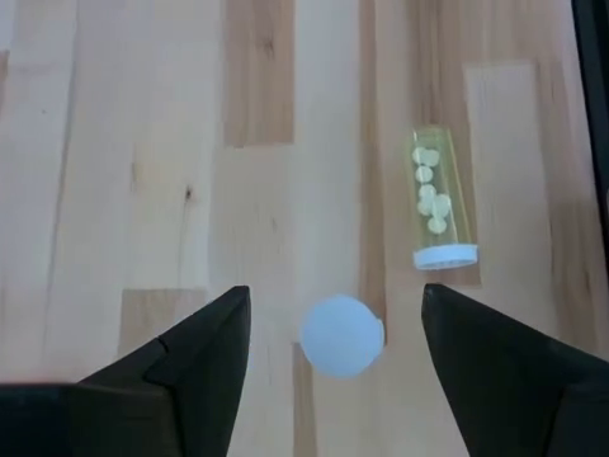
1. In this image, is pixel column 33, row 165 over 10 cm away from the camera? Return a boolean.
True
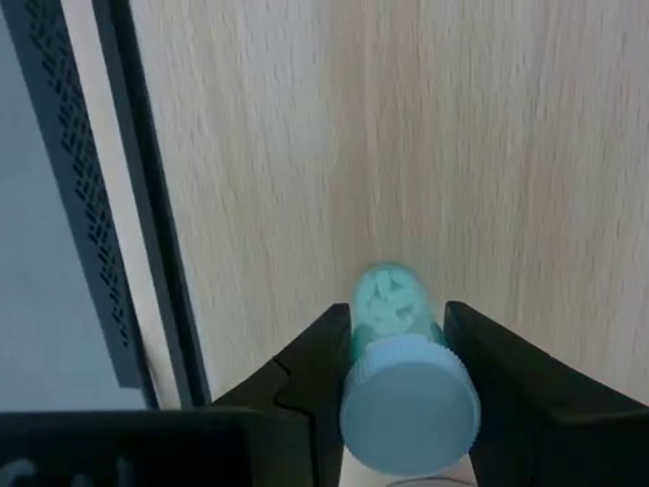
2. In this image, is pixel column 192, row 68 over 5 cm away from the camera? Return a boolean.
True
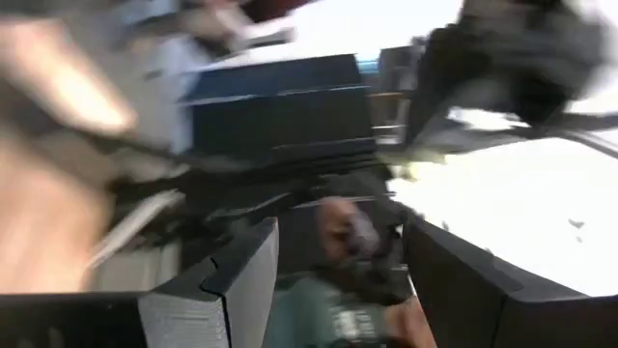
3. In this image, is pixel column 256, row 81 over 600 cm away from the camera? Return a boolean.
False
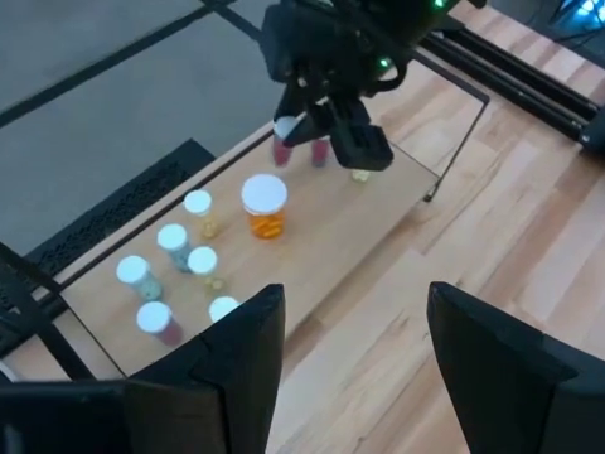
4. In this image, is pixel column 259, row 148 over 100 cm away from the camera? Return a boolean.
False
